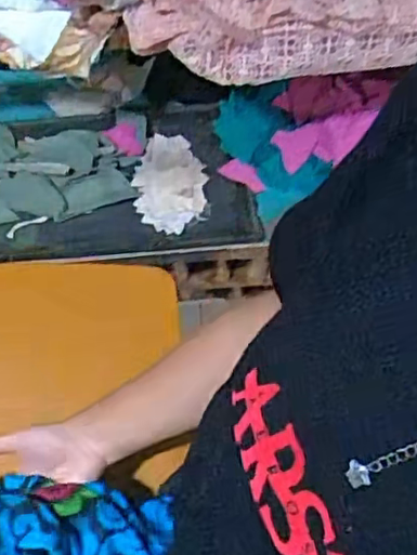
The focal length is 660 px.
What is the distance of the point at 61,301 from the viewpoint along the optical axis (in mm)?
765

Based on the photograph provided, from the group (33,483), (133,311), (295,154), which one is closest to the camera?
(33,483)

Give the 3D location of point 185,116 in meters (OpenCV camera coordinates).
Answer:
(-0.036, -0.234, 0.966)

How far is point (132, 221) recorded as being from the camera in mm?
872

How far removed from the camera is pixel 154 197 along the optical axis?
0.88 meters

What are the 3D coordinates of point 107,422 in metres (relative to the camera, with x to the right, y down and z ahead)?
(-0.085, 0.122, 0.544)

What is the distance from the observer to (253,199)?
0.93 metres

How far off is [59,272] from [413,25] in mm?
442

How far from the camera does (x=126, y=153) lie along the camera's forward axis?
92.3cm

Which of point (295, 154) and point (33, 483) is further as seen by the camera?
point (295, 154)

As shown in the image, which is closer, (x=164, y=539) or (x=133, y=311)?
(x=164, y=539)

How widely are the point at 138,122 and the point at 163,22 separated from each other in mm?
305

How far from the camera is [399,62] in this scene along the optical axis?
0.69 meters

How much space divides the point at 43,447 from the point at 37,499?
4.5 cm

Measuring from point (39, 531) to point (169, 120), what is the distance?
2.103ft

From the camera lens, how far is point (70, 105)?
3.182ft

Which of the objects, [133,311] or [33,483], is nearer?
[33,483]

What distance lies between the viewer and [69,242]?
0.86 metres

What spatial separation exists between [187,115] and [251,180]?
13.9cm

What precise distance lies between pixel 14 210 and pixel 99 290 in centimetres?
19.6

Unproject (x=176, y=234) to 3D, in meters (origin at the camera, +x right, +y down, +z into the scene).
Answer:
(-0.045, -0.057, 0.878)

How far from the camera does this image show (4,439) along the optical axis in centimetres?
55.1

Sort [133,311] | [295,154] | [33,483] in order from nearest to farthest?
[33,483], [133,311], [295,154]
